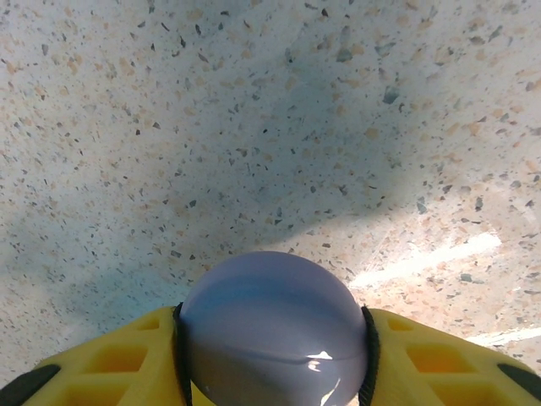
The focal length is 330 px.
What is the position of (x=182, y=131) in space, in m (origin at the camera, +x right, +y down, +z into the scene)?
(-0.031, -0.026, 0.114)

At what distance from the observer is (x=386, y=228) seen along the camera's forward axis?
0.112 meters

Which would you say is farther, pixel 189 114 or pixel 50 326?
pixel 50 326

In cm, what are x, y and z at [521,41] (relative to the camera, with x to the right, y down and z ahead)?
(6.1, -4.0, 8.0)

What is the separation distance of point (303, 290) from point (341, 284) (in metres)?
0.014

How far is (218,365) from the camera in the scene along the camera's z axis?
0.244ft

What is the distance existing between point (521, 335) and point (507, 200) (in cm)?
5.6

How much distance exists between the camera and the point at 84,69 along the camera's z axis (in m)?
0.112

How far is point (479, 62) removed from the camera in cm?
8.4

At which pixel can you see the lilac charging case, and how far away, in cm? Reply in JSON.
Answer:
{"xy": [272, 326], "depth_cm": 7.2}

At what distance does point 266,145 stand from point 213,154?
0.020 m

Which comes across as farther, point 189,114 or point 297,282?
point 189,114

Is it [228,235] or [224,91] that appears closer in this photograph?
[224,91]

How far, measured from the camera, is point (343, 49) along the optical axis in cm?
9.0

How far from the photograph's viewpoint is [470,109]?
0.293ft

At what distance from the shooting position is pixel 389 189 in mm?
106

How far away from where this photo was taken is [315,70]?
0.310 ft
